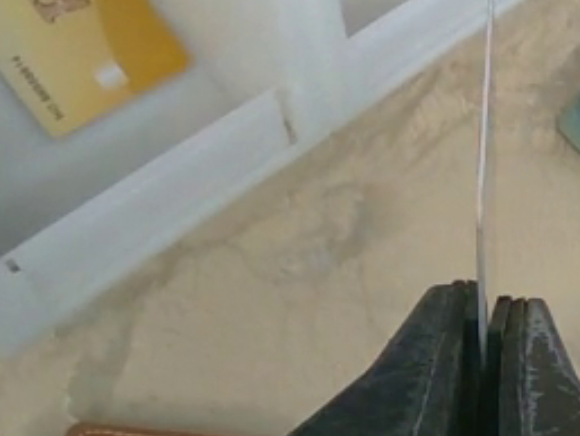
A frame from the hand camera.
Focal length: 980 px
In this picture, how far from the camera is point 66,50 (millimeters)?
346

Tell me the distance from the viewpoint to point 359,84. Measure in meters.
0.331

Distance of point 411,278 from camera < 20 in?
yes

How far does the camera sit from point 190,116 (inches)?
13.9

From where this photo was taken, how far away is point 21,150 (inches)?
13.2

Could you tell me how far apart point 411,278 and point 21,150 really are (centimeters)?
13.6

